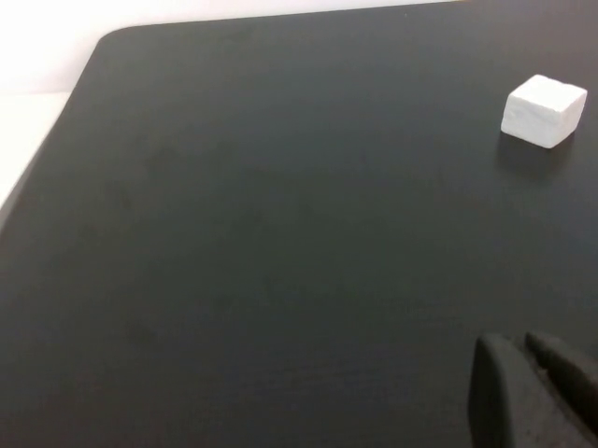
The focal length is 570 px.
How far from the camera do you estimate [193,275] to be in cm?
28.4

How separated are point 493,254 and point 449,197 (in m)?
0.051

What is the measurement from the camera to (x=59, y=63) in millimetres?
569

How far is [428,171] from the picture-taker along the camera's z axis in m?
0.343

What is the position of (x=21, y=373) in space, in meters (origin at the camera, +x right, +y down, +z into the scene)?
(-0.118, 0.061, 0.243)

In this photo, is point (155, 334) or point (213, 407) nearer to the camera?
point (213, 407)

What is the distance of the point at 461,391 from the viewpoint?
0.733ft

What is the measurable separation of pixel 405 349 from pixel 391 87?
251mm

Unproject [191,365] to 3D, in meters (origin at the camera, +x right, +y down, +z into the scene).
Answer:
(-0.046, 0.057, 0.241)

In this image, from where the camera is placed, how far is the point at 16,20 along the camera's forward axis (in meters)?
0.552

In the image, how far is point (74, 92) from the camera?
1.516 ft

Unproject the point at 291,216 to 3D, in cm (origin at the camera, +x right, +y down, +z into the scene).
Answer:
(-0.5, -0.8, 31.7)

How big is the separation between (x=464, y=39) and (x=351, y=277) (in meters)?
0.310

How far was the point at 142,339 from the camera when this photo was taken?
25.4 cm

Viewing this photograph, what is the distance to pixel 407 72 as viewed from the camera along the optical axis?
452 mm

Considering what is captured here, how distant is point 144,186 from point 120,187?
1.5cm

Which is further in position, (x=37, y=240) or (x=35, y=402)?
(x=37, y=240)

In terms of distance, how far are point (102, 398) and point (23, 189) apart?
18.1cm

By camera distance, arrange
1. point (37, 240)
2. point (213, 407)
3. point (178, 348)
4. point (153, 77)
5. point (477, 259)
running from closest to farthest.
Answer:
point (213, 407)
point (178, 348)
point (477, 259)
point (37, 240)
point (153, 77)

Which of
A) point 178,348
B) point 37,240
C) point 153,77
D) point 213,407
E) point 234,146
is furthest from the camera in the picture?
point 153,77

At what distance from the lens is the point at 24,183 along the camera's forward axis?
36.3 cm
